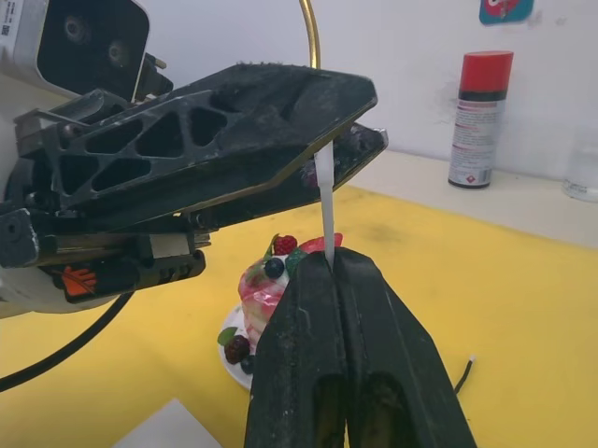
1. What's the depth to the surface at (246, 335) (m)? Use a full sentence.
The range from the camera to the surface at (246, 335) is 0.284 m.
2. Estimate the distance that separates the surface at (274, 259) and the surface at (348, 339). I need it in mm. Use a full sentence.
The actual distance between the surface at (274, 259) and the surface at (348, 339) is close to 193 mm.
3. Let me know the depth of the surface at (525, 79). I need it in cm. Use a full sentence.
The distance between the lens and the surface at (525, 79) is 54.5 cm.
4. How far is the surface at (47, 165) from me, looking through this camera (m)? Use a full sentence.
The depth of the surface at (47, 165) is 0.098 m.
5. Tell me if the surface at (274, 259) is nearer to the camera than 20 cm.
No
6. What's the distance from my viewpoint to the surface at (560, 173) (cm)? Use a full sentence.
Along the camera's viewing axis, the surface at (560, 173) is 55.3 cm out.
